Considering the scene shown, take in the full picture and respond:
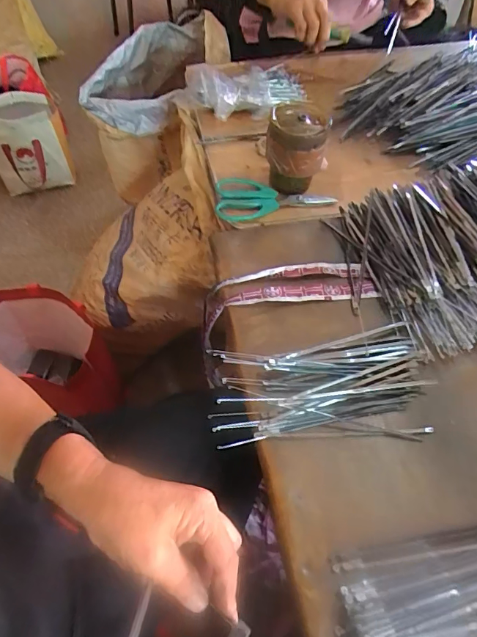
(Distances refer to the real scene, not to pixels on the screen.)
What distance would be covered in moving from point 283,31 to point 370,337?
2.510 feet

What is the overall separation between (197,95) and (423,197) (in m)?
0.413

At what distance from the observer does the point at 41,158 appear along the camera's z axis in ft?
4.421

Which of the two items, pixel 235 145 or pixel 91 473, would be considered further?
pixel 235 145

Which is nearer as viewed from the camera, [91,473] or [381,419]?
[91,473]

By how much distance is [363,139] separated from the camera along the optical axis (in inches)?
29.74

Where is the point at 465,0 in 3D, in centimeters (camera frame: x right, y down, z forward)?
(107.9, -150.6, 208.2)

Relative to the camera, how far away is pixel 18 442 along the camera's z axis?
30.9cm

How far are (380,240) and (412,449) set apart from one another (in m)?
0.277

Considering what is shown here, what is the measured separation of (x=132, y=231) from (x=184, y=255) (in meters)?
0.242

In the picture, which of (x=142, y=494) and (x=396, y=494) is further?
(x=396, y=494)

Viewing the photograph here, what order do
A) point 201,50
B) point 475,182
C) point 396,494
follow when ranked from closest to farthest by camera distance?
point 396,494 → point 475,182 → point 201,50

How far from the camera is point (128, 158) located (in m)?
1.041

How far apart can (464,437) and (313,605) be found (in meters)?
0.239

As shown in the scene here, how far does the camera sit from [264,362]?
475 mm

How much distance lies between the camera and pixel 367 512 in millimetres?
415

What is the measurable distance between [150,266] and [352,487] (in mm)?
573

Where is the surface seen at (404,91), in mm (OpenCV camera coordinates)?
(297, -405, 778)

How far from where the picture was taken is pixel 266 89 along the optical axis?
77.8cm

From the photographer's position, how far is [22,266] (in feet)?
4.391

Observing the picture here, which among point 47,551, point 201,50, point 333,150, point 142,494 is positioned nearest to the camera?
point 142,494

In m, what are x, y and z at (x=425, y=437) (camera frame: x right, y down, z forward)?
(0.202, 0.129, 0.456)

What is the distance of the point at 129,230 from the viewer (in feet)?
3.202
